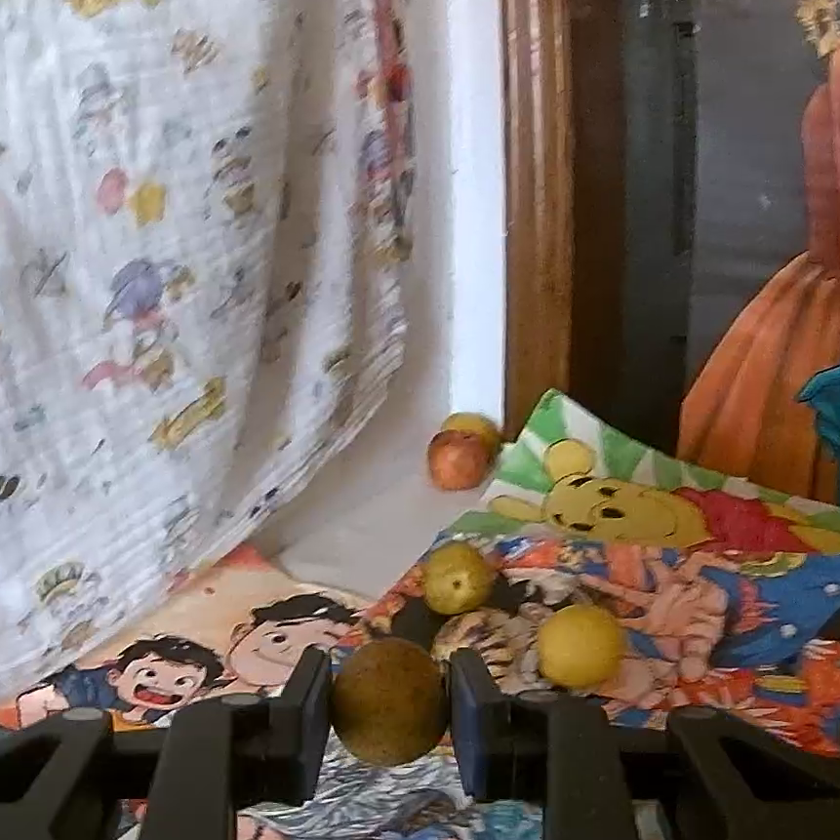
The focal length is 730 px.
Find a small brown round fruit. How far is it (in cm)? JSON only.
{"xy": [390, 698], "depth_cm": 14.0}
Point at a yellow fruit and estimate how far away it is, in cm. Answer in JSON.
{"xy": [580, 644], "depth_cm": 44.3}
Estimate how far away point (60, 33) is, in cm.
32.7
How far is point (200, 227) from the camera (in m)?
0.445
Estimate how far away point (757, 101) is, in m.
0.727
